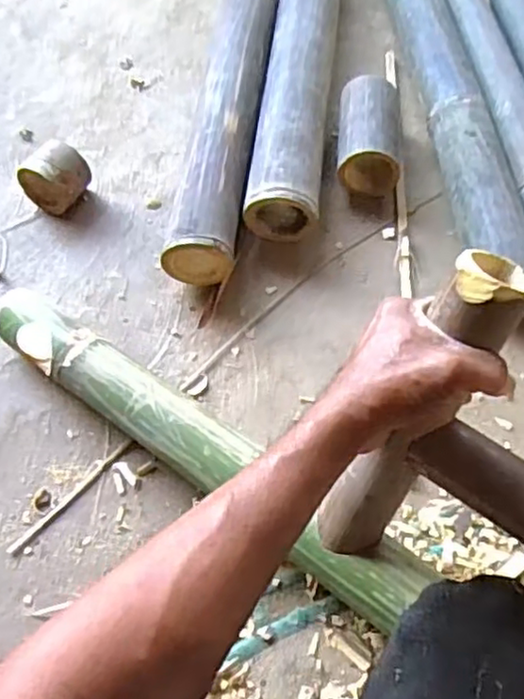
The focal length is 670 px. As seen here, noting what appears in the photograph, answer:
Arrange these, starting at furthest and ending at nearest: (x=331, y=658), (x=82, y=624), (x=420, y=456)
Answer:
(x=331, y=658)
(x=420, y=456)
(x=82, y=624)

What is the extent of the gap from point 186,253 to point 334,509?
0.322 meters

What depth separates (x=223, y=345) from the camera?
0.729m

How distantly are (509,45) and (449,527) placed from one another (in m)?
0.617

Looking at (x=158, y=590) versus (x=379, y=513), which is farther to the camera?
(x=379, y=513)

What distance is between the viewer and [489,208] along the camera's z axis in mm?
706

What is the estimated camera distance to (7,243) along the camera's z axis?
812 millimetres

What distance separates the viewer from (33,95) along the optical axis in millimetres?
923

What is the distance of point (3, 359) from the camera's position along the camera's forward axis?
29.15 inches

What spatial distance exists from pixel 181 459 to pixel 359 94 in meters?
0.486

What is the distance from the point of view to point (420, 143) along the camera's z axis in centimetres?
84.6

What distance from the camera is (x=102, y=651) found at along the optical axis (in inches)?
11.44

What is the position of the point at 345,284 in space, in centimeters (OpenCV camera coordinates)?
(9.3, -7.2, 74.6)

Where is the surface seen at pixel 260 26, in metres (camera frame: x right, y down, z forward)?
(-0.002, -0.423, 0.874)

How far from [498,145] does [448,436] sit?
0.444 m

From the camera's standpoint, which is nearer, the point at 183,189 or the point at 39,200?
the point at 183,189

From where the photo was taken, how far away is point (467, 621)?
0.478 metres

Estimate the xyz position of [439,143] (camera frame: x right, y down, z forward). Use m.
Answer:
(0.209, -0.242, 0.782)

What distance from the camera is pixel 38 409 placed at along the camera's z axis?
0.709 metres

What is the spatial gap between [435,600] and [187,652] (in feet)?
0.797

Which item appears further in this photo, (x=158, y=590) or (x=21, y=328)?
(x=21, y=328)

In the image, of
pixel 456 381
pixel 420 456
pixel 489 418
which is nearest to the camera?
pixel 456 381

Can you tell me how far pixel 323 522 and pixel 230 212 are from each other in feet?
1.180
